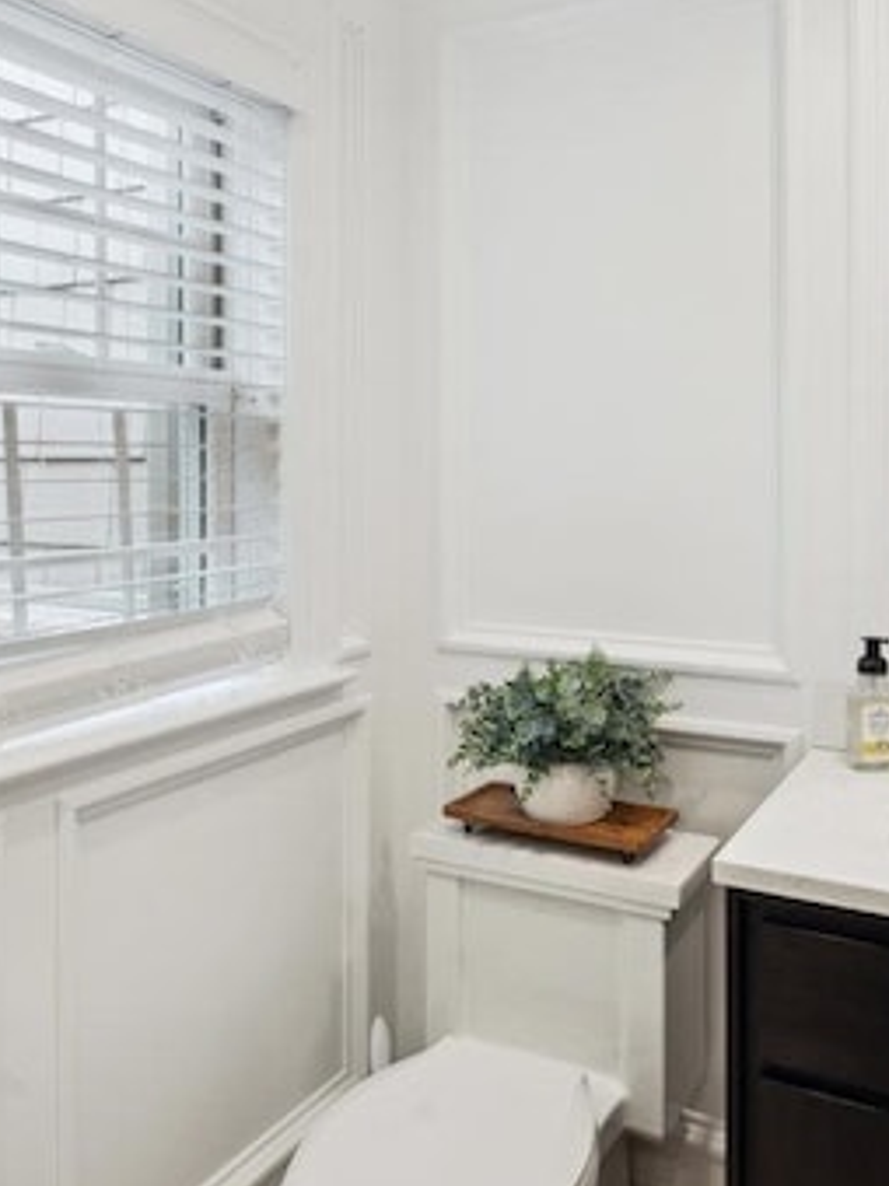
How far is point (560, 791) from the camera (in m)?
1.784
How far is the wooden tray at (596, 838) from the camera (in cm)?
179.7
